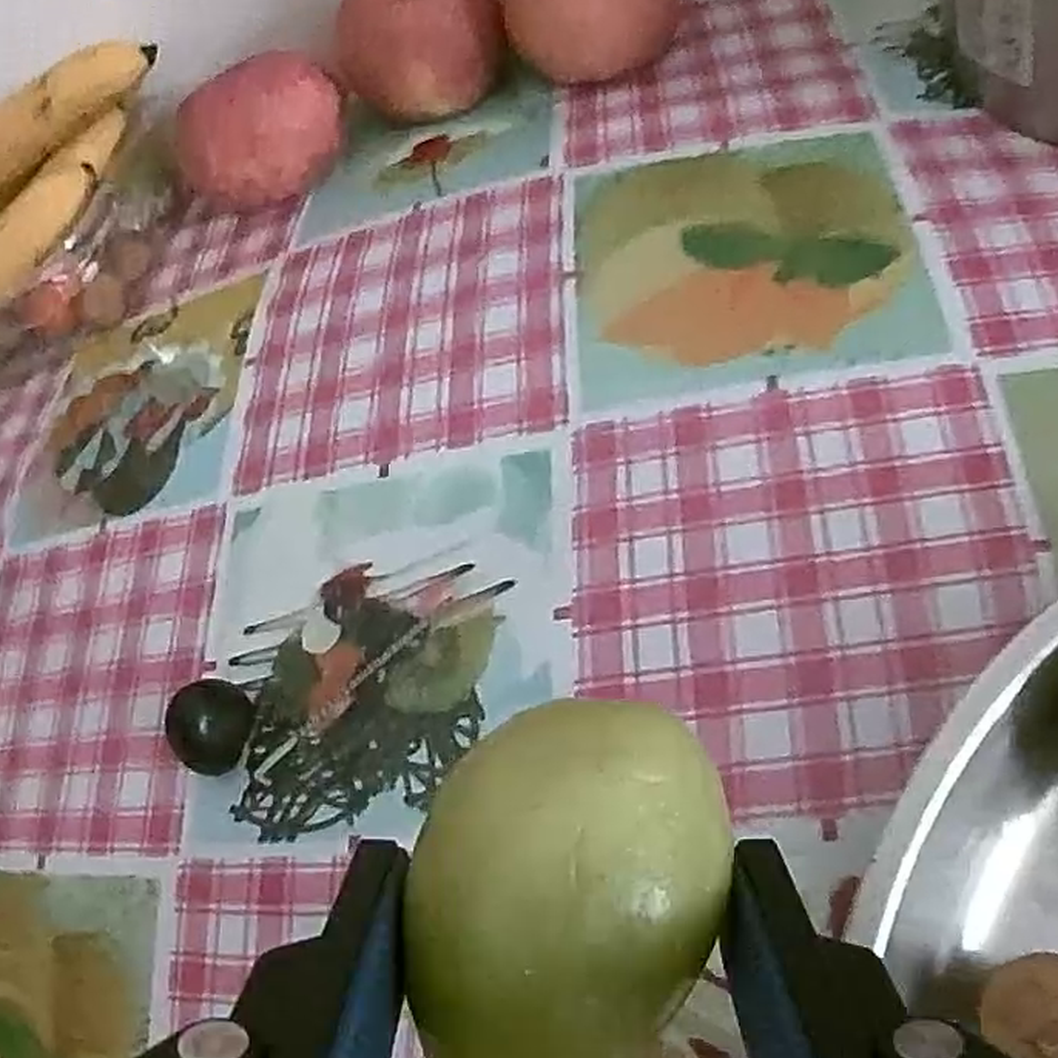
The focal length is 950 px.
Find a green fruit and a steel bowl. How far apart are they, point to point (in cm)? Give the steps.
Green fruit: pixel (574, 855), depth ~ 10.1 cm
Steel bowl: pixel (1003, 827), depth ~ 19.1 cm
Offset in the image plane ~ 9.9 cm
Depth offset = 19.1 - 10.1 = 9.0 cm
Total distance = sqrt(offset in the image plane**2 + depth offset**2) = sqrt(9.9**2 + 9.0**2) = 13.4 cm
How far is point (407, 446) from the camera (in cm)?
30.1
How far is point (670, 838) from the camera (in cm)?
10.4
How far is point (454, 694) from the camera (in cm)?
25.8
